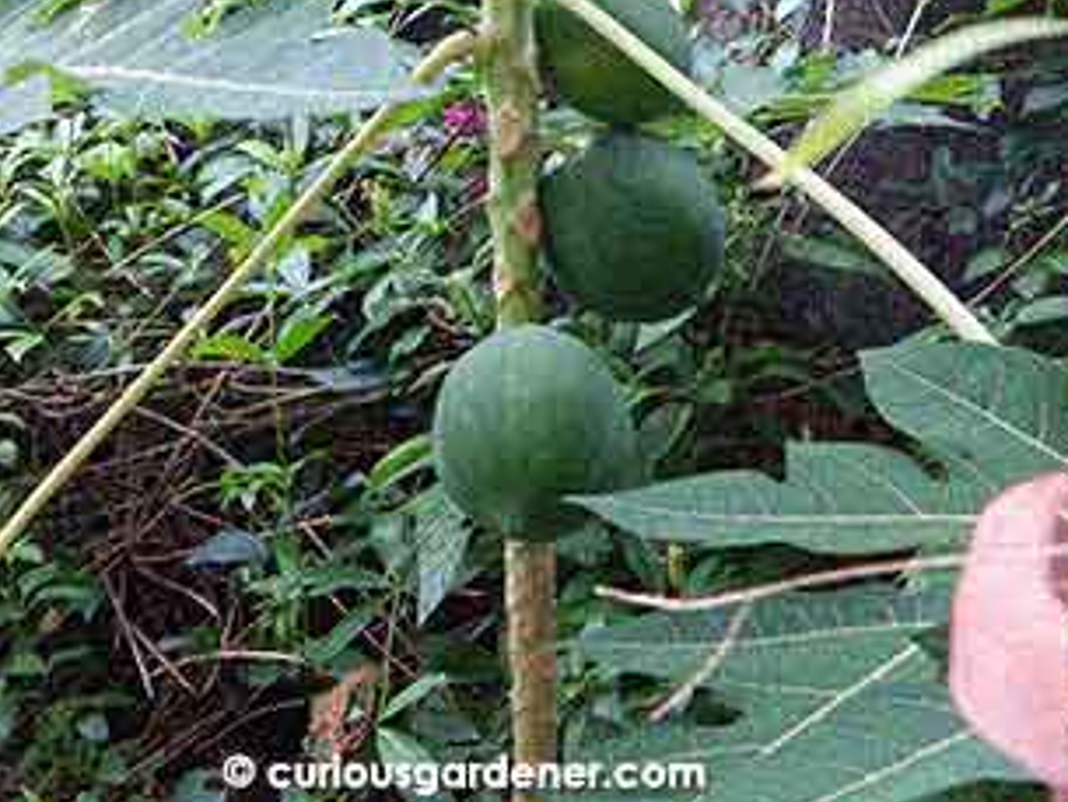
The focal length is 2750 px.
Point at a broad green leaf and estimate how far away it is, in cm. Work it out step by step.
Pixel: (803, 506)
Edges: (586, 506), (978, 499)
Size in the image = sqrt((978 - 586)^2 + (506 - 499)^2) = 392 px
Actual size: about 18.0 cm
Depth = focal length * actual size / size in the image = 2750 * 18.0 / 392 = 126.3 cm
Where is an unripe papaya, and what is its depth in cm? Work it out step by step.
Pixel: (534, 432)
Edges: (516, 537), (544, 327)
Size in the image = sqrt((544 - 516)^2 + (537 - 327)^2) = 212 px
Actual size: about 11.6 cm
Depth = focal length * actual size / size in the image = 2750 * 11.6 / 212 = 150.5 cm
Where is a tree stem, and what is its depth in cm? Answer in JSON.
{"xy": [516, 243], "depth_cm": 158.8}
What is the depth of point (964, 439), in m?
1.265
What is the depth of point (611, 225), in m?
1.563
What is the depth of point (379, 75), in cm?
123.1
